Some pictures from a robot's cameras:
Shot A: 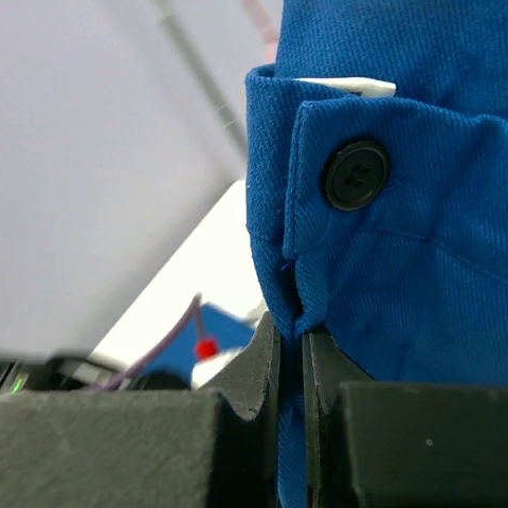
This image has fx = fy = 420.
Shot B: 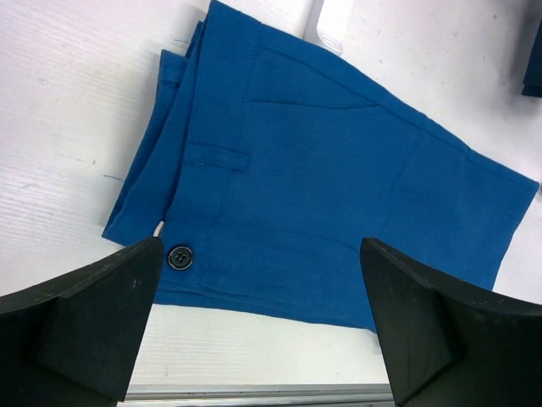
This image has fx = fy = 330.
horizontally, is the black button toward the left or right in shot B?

left

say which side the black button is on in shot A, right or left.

right

